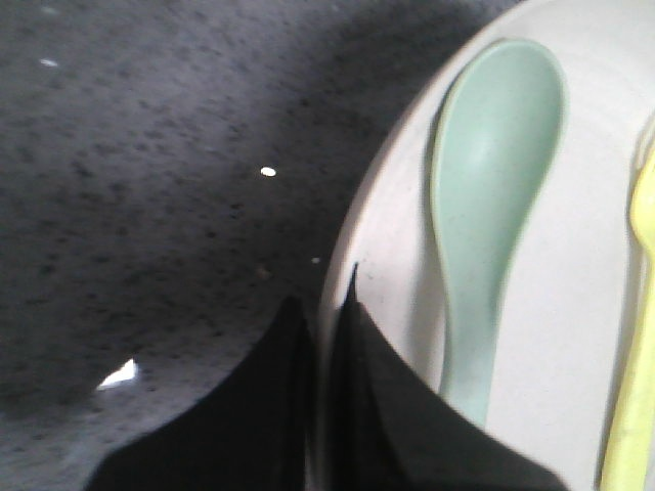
- which farther point 44,283 vs point 565,241: Point 565,241
- excess range of point 617,129 relative to point 569,15: 3 cm
- point 219,119 range from camera: 17 cm
